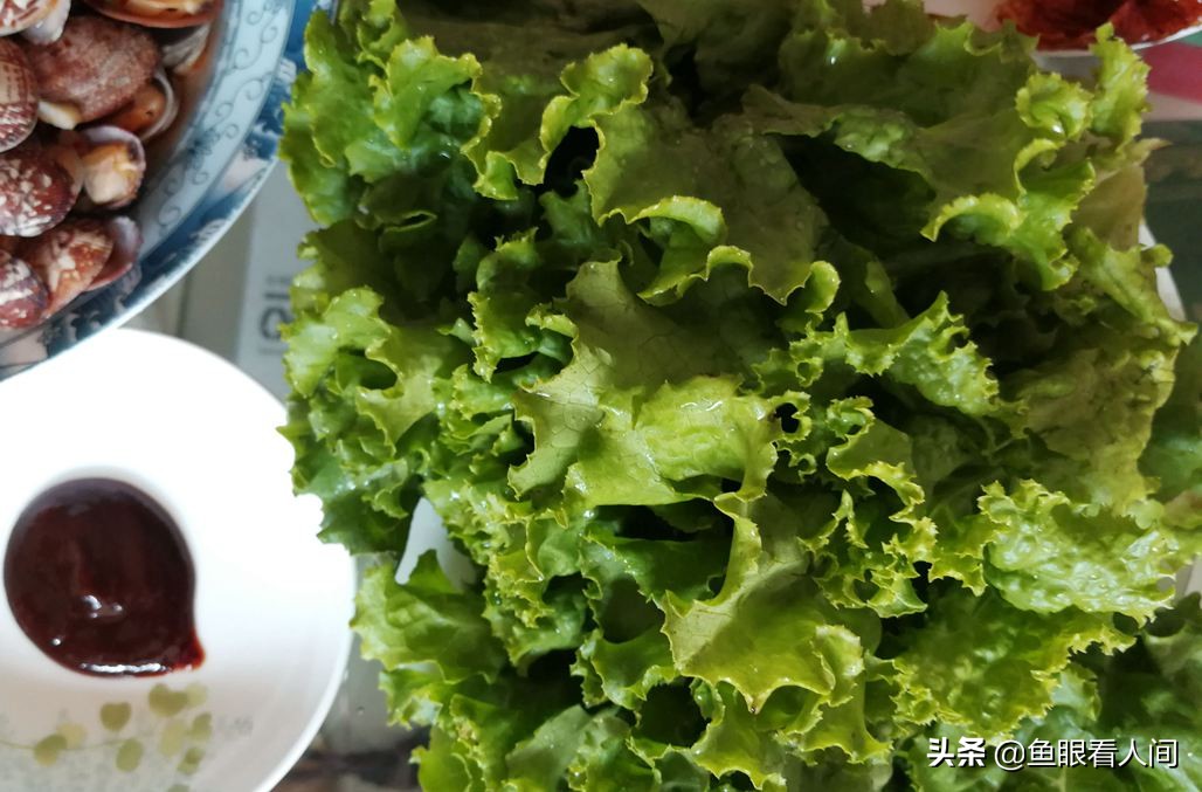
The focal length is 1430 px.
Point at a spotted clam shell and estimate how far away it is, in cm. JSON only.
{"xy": [94, 64], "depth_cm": 36.4}
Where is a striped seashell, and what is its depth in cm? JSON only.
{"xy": [69, 259], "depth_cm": 36.0}
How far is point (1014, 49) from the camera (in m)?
0.313
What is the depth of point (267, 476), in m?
0.407
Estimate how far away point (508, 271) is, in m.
0.313
